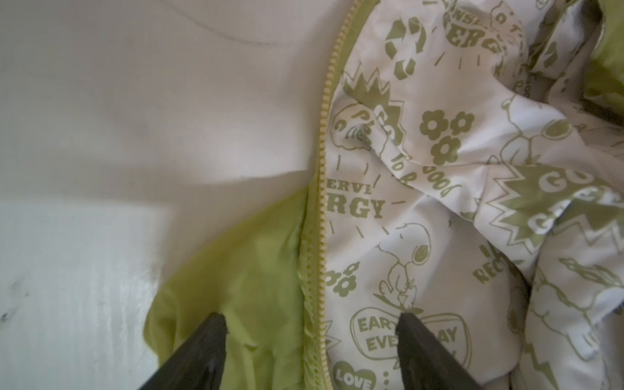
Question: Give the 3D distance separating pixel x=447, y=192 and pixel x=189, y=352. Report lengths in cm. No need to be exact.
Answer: Around 14 centimeters, point to point.

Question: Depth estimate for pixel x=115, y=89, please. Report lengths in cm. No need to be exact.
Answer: Somewhere near 10 centimeters.

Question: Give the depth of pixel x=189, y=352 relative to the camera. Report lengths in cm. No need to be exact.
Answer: I'd say 7 centimeters.

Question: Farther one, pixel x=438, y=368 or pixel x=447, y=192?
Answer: That's pixel x=447, y=192.

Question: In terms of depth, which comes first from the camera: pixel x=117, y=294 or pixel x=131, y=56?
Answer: Pixel x=131, y=56, by the look of it.

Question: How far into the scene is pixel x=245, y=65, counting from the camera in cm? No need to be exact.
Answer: It's roughly 11 centimeters from the lens.

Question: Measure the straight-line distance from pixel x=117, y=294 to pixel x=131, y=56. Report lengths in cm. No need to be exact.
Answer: That's roughly 10 centimeters.

